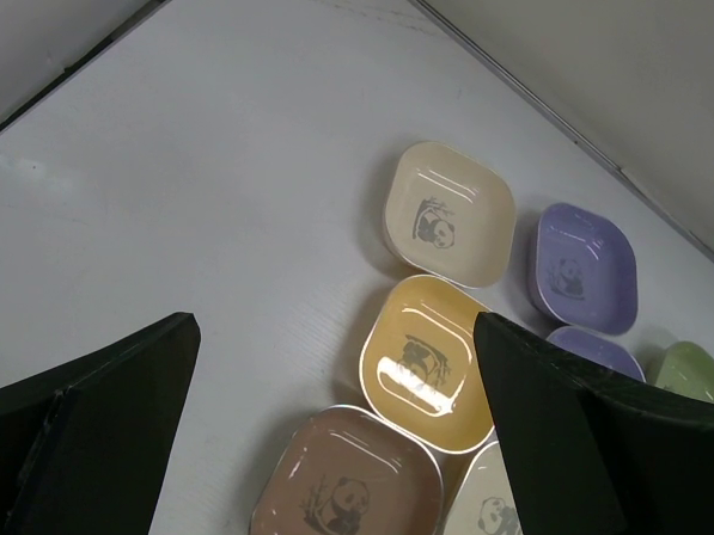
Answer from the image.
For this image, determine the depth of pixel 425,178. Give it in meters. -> 0.501 meters
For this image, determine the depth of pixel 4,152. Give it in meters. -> 0.368 meters
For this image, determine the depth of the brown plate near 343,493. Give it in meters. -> 0.386 meters
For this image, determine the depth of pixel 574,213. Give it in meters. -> 0.544 meters
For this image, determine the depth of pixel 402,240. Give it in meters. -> 0.476 meters
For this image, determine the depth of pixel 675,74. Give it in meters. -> 0.523 meters
